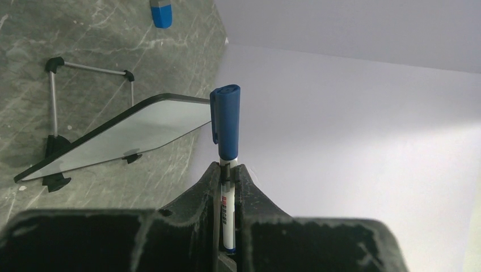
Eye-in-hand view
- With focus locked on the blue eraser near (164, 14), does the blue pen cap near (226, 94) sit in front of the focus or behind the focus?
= in front of the focus
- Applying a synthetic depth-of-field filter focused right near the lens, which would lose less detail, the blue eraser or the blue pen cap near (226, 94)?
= the blue pen cap
